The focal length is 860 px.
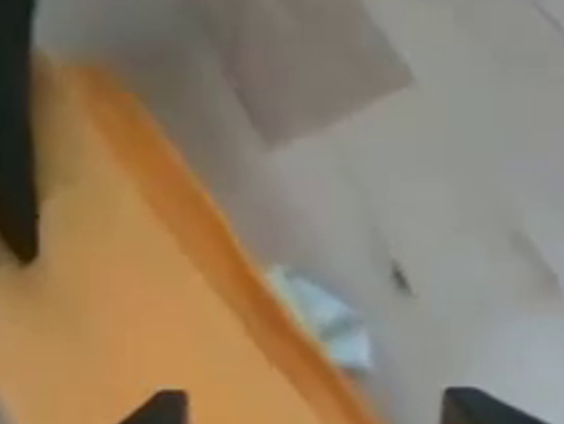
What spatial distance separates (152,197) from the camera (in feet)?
0.744

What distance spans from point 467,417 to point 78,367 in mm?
132

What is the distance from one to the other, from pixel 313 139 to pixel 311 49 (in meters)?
0.030

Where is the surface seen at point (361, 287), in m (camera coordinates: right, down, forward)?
(0.019, 0.019, 0.214)

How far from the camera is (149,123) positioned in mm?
240

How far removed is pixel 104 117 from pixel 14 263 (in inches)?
1.92

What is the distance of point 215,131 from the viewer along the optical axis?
0.238 meters

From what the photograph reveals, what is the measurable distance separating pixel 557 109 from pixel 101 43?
5.13 inches

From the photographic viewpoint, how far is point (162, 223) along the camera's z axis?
223 mm

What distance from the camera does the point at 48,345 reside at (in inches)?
8.25

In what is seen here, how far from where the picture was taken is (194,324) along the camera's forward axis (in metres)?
0.209

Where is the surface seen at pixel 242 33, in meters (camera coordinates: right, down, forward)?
(-0.012, -0.052, 0.254)

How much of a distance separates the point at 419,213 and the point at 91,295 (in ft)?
0.283

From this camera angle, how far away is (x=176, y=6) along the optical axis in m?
0.261

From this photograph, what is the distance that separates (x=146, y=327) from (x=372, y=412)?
0.191 ft

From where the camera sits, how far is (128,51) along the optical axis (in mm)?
254

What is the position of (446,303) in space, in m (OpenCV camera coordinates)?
(0.039, 0.022, 0.210)

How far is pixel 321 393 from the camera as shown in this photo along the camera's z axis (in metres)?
0.200
